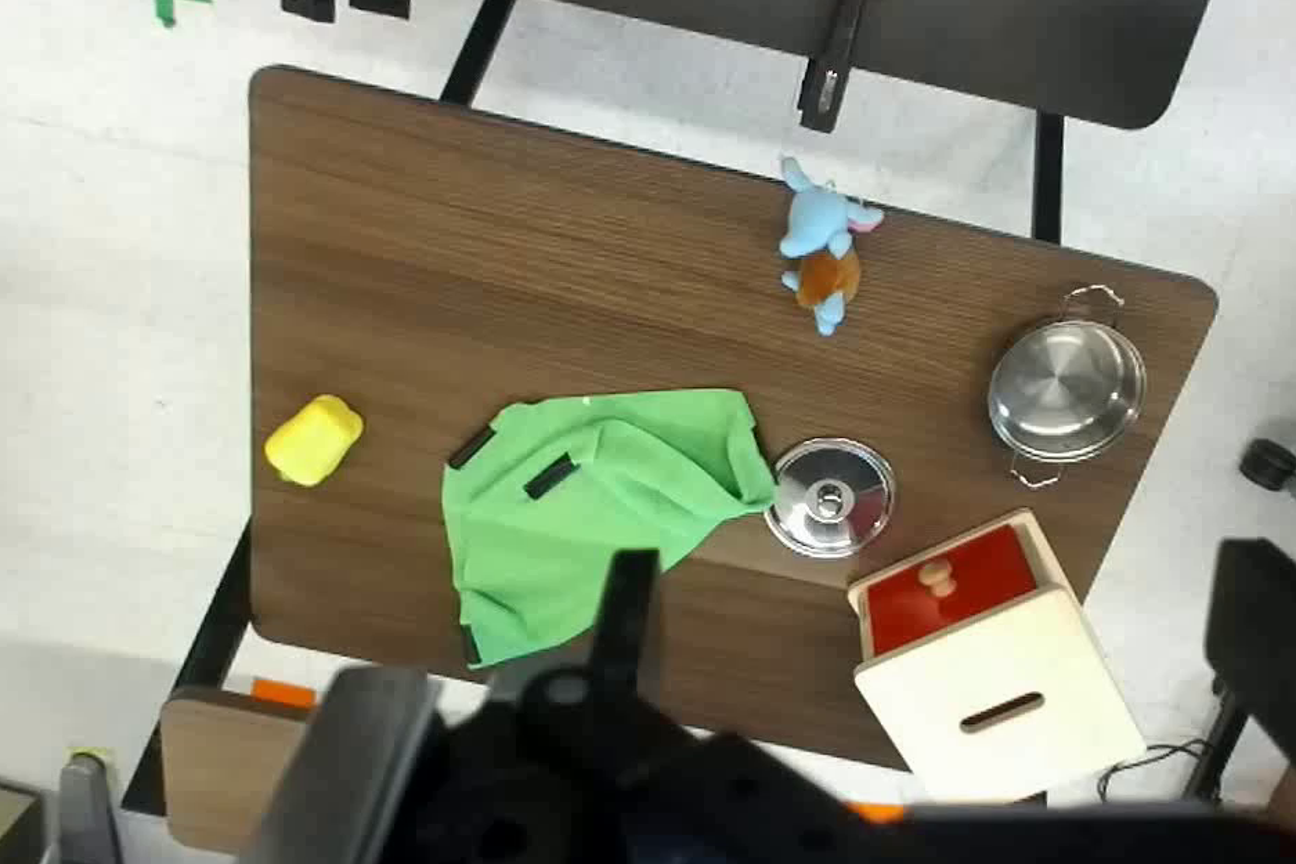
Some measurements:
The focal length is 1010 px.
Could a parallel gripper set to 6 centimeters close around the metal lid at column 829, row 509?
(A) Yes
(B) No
(B)

